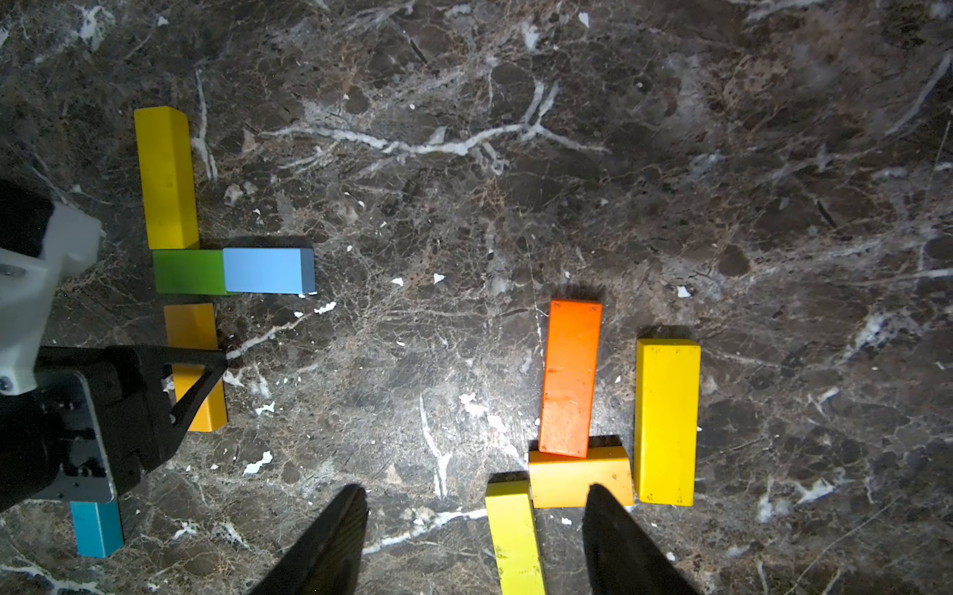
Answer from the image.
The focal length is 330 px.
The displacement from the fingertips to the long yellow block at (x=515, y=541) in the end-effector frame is 0.03 metres right, 0.14 metres down and 0.07 metres forward.
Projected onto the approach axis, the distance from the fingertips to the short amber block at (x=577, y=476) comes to 0.08 metres.
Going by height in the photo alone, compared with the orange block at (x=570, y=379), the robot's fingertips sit lower.
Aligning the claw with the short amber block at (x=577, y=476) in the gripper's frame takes 0.06 metres right and 0.09 metres down.
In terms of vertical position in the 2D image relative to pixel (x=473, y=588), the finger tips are further up.
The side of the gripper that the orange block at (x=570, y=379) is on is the right.
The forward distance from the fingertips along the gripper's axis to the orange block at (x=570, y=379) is 0.10 metres.
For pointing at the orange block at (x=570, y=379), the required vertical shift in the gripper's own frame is down.
